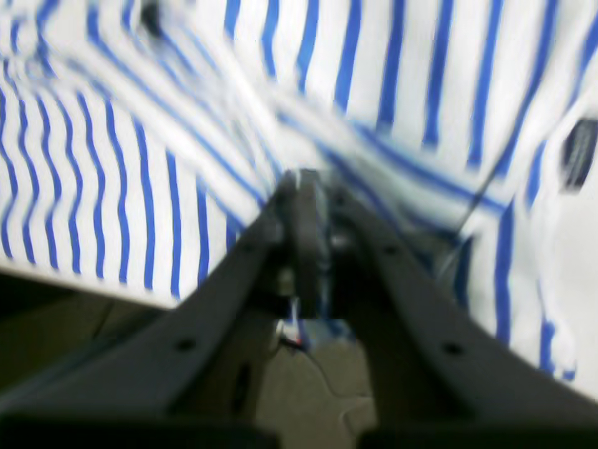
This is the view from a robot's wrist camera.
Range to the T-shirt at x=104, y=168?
Approximately 19.0 centimeters.
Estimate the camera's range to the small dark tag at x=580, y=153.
Approximately 13.8 centimeters.
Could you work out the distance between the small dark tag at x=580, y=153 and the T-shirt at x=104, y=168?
Estimated: 23.2 centimeters.
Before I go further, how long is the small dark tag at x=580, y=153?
I'd guess 3.0 centimeters.
